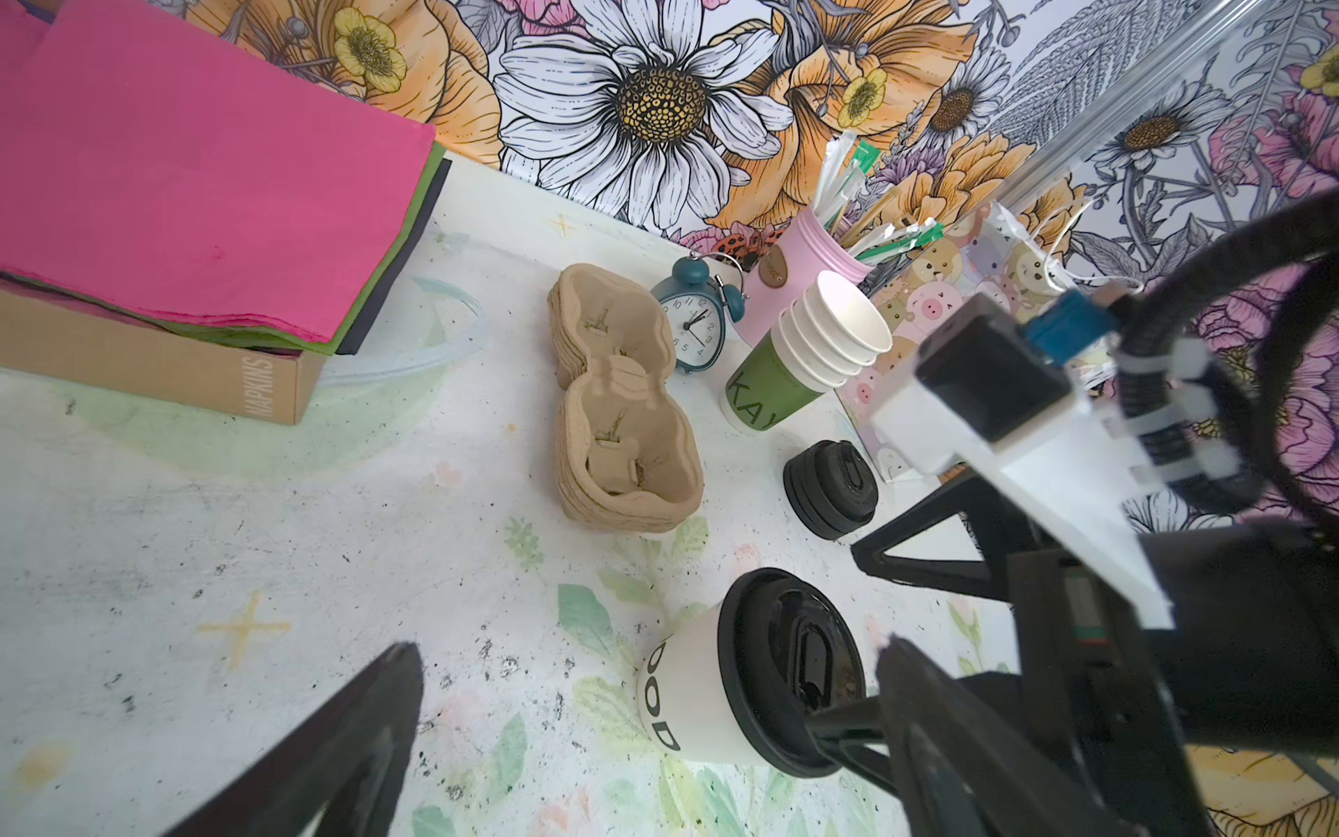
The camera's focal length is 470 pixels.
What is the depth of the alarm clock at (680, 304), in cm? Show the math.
Physical size ≈ 8.4 cm
Edges: (657, 285), (723, 341)
Size in the image = √((723 − 657)² + (341 − 285)²) = 87 px
Depth = focal length × physical size ÷ size in the image = 470 × 8.4 ÷ 87 = 45.4 cm
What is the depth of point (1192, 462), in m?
0.130
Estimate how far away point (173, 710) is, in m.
0.195
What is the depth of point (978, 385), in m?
0.135
